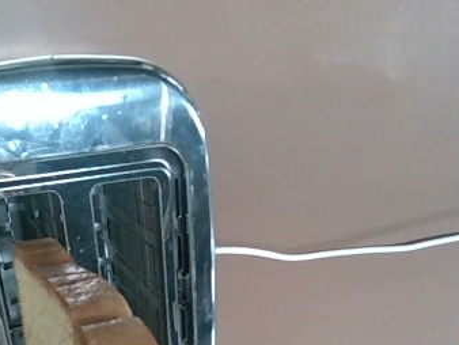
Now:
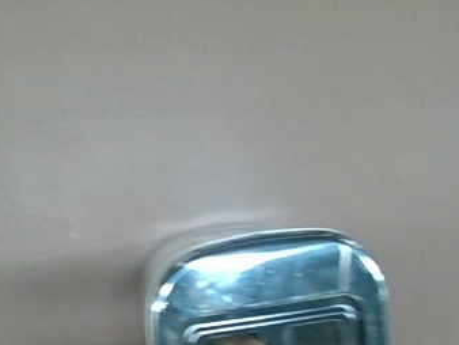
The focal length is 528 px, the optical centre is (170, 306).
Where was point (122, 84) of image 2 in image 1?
out of view
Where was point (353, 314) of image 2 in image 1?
[173, 170]
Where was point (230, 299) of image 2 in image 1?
[15, 146]
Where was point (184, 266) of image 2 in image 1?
out of view
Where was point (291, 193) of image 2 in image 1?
[102, 26]
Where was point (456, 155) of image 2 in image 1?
out of view
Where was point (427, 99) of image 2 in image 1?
out of view
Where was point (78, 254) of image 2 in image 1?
out of view
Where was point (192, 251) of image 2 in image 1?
out of view
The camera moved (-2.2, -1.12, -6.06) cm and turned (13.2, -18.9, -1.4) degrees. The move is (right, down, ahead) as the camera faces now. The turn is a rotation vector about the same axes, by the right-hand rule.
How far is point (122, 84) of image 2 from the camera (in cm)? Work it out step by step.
In image 1: out of view, so can't triangulate
Depth ≈ 46.9 cm
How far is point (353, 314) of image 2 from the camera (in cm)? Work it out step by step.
In image 1: (173, 170)
Lens distortion: small
Corrected for the turn = (173, 170) rotated by (-13.2, 18.9, 1.4) degrees = (354, 294)
Disparity in y = 294 − 314 = -20 px
Pixels from centre = 294 − 306 = -12 px
Depth = (focal length × move down − pixels from centre × move ahead) / disparity = (528 × (-1.12) − (-12) × (-6.06)) / (-20) = (-591.36 − 72.72) / (-20) = -664.08 / (-20) = 33.2 cm
